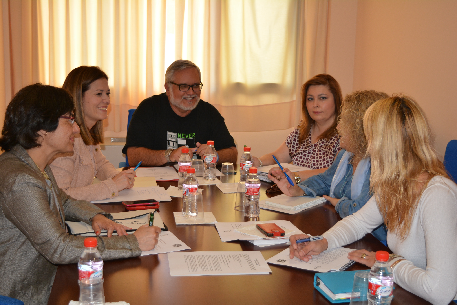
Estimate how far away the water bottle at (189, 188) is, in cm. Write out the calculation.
Opposite edges: (190, 167), (189, 216)
Physical size: about 19.1 cm
Size in the image = sqrt((190 - 189)^2 + (216 - 167)^2) = 49 px
Focal length: about 660 px
Depth = focal length * physical size / size in the image = 660 * 19.1 / 49 = 257.3 cm
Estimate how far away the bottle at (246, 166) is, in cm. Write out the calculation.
Opposite edges: (246, 146), (245, 181)
Physical size: about 16.1 cm
Size in the image = sqrt((246 - 245)^2 + (181 - 146)^2) = 35 px
Depth = focal length * physical size / size in the image = 660 * 16.1 / 35 = 303.6 cm
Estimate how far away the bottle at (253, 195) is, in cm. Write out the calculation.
Opposite edges: (253, 167), (251, 217)
Physical size: about 19.5 cm
Size in the image = sqrt((253 - 251)^2 + (217 - 167)^2) = 50 px
Depth = focal length * physical size / size in the image = 660 * 19.5 / 50 = 257.4 cm
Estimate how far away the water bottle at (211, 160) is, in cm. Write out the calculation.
Opposite edges: (210, 140), (210, 180)
Physical size: about 19.4 cm
Size in the image = 180 - 140 = 40 px
Depth = focal length * physical size / size in the image = 660 * 19.4 / 40 = 320.1 cm
